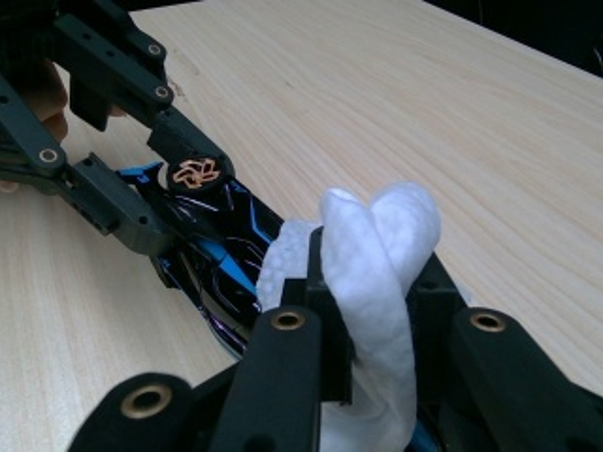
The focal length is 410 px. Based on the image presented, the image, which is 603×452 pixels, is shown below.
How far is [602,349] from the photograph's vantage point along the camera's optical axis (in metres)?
0.172

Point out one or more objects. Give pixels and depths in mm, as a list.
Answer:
- folded white tissue (385, 226): 84 mm

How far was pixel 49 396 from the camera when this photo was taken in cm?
16.0

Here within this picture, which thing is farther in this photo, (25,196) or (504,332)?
(25,196)

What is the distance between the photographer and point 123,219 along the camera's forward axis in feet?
0.440

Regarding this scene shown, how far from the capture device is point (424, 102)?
0.321 meters

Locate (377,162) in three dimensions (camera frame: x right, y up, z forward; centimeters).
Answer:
(5.0, 4.1, 26.4)

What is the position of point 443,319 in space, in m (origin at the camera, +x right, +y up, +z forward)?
(0.026, -0.017, 0.073)

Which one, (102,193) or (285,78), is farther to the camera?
(285,78)

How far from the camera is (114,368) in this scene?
168 millimetres

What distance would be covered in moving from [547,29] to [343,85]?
138.3cm

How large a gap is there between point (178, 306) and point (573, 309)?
18.4 cm

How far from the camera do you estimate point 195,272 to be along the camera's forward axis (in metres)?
0.146

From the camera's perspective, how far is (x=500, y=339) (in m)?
0.061

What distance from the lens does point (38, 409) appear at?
0.157 meters

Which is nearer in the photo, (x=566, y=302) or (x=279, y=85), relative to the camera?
(x=566, y=302)

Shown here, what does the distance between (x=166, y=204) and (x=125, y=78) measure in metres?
0.060

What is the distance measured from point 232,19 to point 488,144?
0.304 metres
